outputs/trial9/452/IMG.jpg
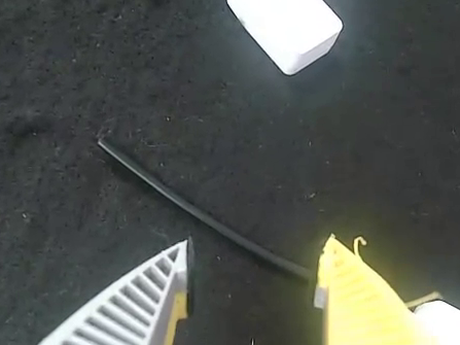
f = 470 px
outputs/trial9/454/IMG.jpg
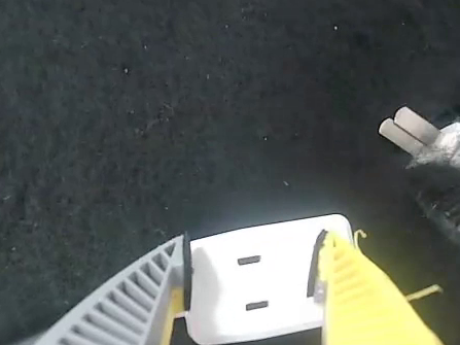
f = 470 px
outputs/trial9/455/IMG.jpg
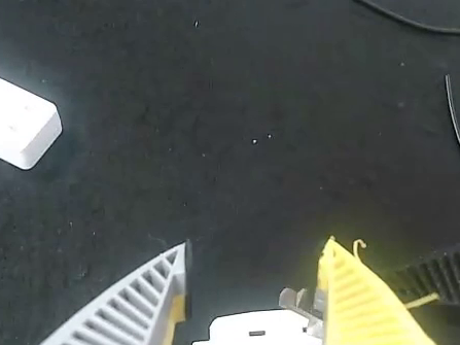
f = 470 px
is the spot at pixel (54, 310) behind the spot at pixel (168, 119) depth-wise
nope
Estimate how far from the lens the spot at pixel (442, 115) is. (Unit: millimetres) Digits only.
277
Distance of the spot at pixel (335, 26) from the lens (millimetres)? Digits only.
302
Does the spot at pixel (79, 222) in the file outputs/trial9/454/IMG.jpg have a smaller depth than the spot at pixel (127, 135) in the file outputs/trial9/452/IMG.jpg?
yep
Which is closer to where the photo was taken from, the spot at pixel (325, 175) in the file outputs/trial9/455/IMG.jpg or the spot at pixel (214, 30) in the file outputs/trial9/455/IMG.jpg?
spot at pixel (325, 175) in the file outputs/trial9/455/IMG.jpg
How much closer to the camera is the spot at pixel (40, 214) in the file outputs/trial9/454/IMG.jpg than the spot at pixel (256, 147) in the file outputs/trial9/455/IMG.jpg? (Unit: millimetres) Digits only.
110
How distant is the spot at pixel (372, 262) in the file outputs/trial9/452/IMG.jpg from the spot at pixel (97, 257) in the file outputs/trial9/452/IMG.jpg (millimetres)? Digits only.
106
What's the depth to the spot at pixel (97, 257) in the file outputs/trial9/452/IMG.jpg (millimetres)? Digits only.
167
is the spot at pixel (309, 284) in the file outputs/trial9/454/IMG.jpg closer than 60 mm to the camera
nope
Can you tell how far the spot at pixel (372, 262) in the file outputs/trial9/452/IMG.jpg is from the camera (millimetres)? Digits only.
185
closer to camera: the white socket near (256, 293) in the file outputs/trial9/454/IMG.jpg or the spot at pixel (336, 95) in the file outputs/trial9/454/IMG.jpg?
white socket near (256, 293) in the file outputs/trial9/454/IMG.jpg
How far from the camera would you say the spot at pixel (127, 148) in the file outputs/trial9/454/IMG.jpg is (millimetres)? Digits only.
143
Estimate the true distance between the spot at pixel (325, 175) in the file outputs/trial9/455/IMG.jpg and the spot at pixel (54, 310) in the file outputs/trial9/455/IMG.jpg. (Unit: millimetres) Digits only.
143
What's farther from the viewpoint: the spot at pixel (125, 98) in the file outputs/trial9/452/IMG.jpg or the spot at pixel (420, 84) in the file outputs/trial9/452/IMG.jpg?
spot at pixel (420, 84) in the file outputs/trial9/452/IMG.jpg
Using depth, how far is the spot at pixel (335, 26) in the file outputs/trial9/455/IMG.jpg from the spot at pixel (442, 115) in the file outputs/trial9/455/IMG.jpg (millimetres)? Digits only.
87
